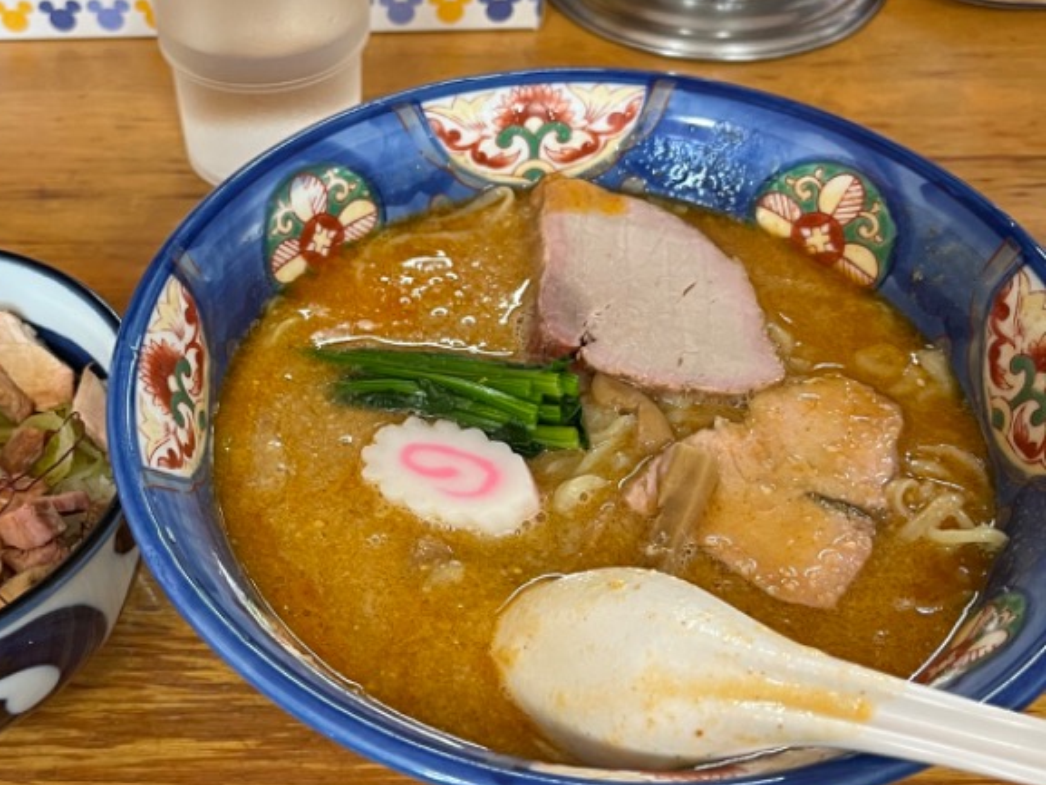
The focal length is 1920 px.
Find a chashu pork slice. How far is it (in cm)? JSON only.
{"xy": [789, 484], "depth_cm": 48.1}
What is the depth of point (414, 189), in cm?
54.2
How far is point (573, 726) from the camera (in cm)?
42.8
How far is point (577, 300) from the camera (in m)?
0.513
